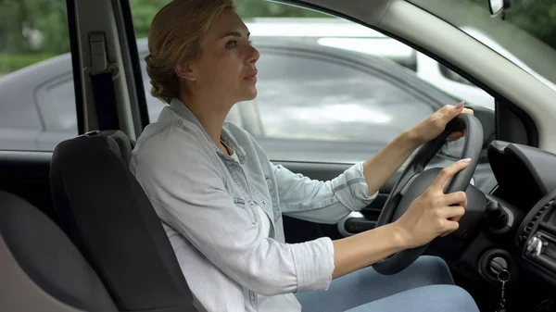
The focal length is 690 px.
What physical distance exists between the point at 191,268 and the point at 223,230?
6.0 inches

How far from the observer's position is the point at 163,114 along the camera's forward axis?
1666 millimetres

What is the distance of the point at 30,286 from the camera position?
1291mm

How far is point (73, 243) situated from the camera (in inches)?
56.0

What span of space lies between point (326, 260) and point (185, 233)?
311mm

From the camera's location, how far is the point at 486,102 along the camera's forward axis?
6.81ft

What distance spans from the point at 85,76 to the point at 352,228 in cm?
110

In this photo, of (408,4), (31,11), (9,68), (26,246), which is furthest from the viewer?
(9,68)

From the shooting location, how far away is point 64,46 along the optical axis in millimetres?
2523

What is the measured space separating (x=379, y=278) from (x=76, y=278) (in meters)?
0.90

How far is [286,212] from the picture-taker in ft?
6.88

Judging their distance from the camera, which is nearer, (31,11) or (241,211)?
(241,211)

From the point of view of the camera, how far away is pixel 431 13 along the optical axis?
1.90 metres

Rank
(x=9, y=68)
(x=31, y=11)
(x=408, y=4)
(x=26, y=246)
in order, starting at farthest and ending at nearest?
(x=9, y=68) > (x=31, y=11) > (x=408, y=4) > (x=26, y=246)

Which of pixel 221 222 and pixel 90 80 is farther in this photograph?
pixel 90 80

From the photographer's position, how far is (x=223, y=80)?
5.58 ft

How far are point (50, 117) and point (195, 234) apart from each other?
171 cm

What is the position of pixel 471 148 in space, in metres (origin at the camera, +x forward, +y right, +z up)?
(1.58, 0.44, 0.02)

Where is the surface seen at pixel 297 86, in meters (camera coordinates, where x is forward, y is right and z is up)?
(3.31, 0.10, 0.33)

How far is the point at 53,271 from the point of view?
4.37 feet

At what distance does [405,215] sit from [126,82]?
139cm

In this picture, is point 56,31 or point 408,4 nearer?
point 408,4

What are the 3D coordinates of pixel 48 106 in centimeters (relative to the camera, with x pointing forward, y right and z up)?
(296, -98, 21)
